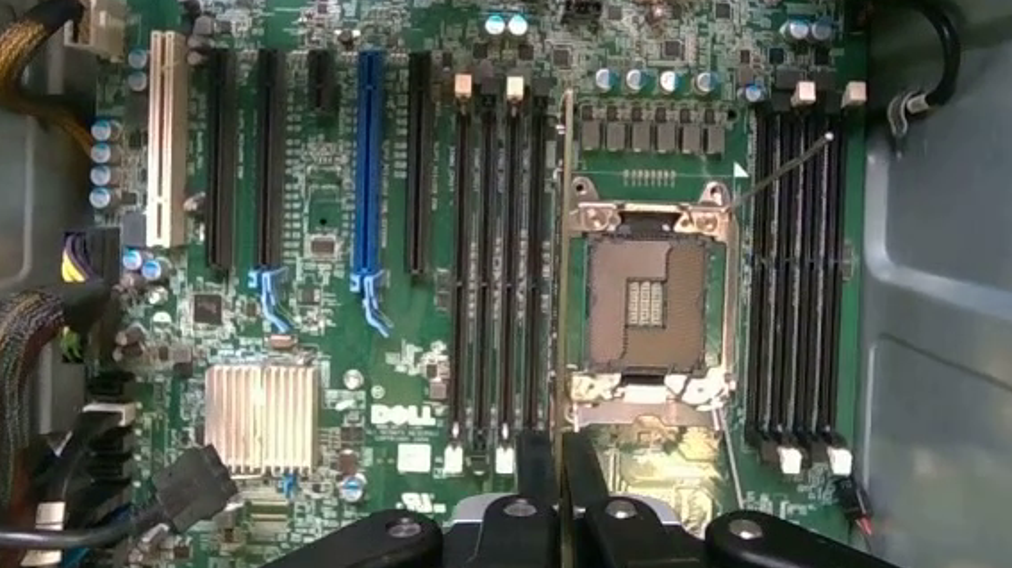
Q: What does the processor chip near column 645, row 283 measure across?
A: 1.9 in
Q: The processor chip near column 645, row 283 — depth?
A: 11.6 in
